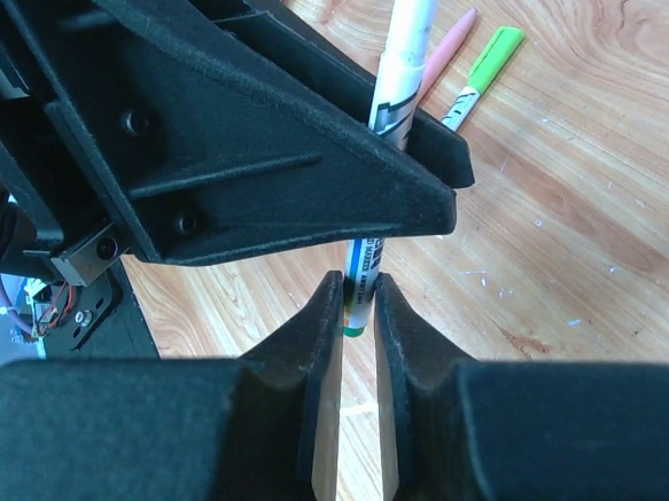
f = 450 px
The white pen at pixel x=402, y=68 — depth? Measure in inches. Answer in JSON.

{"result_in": 3.7}

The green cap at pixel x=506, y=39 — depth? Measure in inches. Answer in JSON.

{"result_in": 9.8}

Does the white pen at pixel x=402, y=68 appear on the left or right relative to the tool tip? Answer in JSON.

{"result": "right"}

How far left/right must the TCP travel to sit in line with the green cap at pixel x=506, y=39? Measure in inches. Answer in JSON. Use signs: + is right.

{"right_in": 3.4}

